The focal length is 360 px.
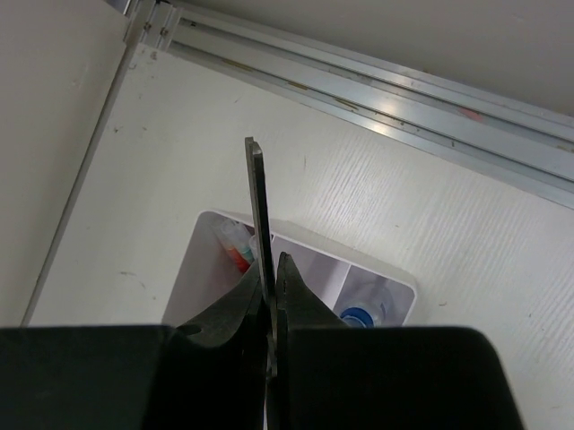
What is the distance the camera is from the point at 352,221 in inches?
13.03

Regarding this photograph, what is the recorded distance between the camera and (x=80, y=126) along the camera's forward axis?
1.476 ft

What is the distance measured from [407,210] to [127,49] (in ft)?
1.321

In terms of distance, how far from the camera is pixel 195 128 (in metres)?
0.400

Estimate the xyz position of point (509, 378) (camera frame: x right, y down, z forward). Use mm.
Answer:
(177, 129, 281)

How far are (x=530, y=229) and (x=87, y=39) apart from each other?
1.640ft

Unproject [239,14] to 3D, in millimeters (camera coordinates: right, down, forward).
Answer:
(-58, -237, 410)

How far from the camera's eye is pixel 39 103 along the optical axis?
39.5 cm

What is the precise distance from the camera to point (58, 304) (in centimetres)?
45.9

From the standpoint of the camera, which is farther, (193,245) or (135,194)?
(135,194)

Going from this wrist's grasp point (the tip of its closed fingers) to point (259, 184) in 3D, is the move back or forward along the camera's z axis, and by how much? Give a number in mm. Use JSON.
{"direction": "back", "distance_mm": 63}

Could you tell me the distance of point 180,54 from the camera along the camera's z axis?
0.427 m

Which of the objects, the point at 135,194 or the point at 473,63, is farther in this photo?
the point at 135,194

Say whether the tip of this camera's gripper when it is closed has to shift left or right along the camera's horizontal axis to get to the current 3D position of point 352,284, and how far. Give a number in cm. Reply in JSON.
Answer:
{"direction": "right", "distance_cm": 6.3}

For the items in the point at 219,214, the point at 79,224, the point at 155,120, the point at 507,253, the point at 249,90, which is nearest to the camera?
the point at 219,214

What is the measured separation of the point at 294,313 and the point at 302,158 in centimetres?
28.0

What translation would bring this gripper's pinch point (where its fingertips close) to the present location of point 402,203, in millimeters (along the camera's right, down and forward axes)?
(107, -32, 168)

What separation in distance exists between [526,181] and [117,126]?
0.447m

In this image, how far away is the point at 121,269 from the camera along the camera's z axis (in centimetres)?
42.6

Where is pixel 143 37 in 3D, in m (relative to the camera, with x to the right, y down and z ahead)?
(-0.185, -0.229, 0.445)

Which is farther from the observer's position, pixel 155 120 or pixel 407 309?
pixel 155 120

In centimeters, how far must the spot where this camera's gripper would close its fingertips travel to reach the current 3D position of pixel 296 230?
17.2

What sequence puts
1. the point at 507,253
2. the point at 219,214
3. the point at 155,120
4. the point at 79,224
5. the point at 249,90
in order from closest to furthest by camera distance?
the point at 219,214
the point at 507,253
the point at 249,90
the point at 155,120
the point at 79,224

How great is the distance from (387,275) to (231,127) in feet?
0.765

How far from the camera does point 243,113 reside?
379 mm

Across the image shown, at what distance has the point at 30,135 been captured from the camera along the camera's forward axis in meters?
0.402

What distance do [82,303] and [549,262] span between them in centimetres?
50.3
